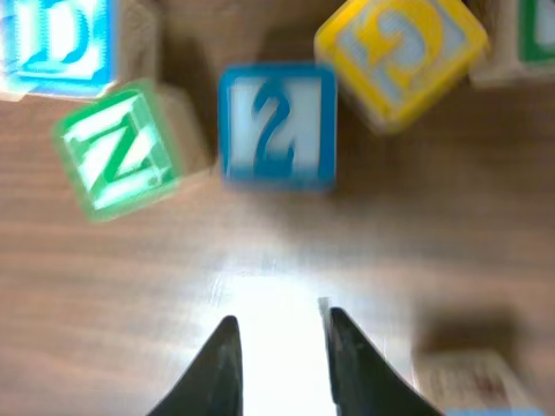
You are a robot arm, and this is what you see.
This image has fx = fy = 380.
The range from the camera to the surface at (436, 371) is 12.6 centimeters.
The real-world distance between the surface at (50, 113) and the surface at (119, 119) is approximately 5.4 centimeters.
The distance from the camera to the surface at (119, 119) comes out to 10.1 centimeters.
